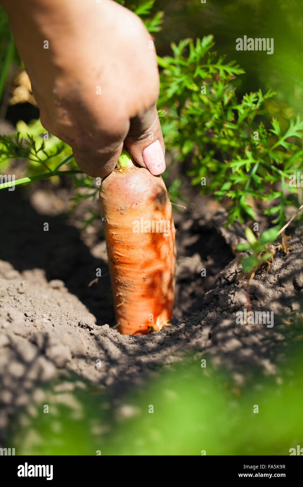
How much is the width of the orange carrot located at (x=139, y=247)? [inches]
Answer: 1.7
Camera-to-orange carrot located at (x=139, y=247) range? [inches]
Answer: 11.9
